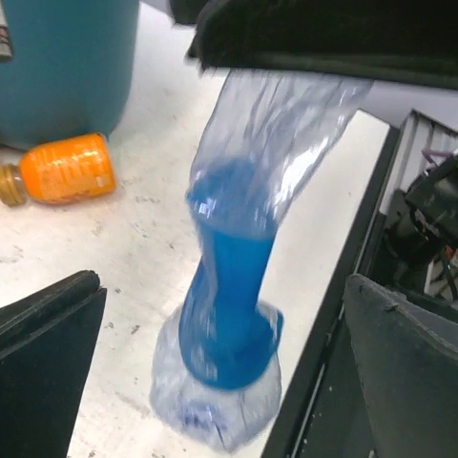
Along the gripper's pointing direction, the small orange bottle at (61,174) lies ahead of the fingertips by 23 centimeters.
The horizontal offset in the image from the tool tip to the small orange bottle at (61,174) is 17 centimeters to the left.
